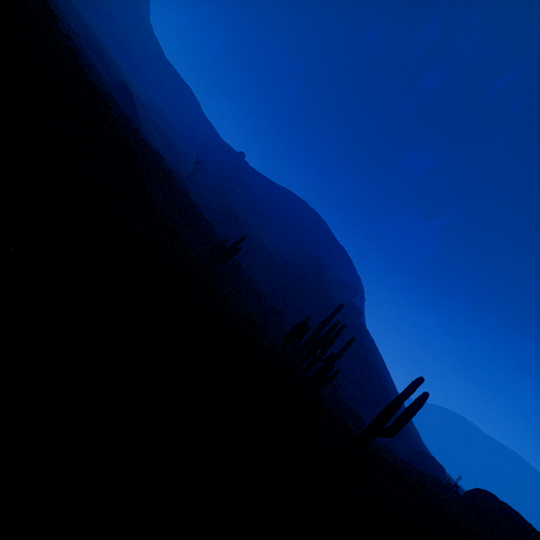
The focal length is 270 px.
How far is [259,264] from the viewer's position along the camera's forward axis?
53344mm

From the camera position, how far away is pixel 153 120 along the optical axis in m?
64.0

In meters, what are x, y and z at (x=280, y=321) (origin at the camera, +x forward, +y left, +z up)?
(34.50, -1.35, -6.63)

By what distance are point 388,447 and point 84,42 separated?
72.2 metres

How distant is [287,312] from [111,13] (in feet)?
320

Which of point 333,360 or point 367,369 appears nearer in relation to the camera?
point 333,360

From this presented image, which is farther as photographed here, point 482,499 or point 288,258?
point 288,258

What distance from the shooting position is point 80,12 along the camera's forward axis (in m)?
56.5

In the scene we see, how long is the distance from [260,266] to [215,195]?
69.8ft

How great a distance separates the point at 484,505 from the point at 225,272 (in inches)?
980

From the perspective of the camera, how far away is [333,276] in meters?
76.2

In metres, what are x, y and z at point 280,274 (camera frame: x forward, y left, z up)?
(56.38, -2.20, -0.97)

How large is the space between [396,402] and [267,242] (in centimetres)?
5902

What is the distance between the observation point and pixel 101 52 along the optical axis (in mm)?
46906

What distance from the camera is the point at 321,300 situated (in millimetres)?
55938

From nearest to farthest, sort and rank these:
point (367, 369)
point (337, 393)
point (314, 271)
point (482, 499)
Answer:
point (482, 499) < point (337, 393) < point (367, 369) < point (314, 271)

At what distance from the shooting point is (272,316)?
32594mm

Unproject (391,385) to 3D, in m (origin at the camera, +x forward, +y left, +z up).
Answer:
(65.50, -29.58, -27.94)

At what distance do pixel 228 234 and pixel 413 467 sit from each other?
42965mm

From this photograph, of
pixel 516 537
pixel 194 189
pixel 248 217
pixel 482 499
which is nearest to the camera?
pixel 516 537

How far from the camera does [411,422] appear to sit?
2424 inches

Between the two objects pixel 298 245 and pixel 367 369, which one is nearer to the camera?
pixel 367 369

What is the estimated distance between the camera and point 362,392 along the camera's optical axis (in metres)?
42.3
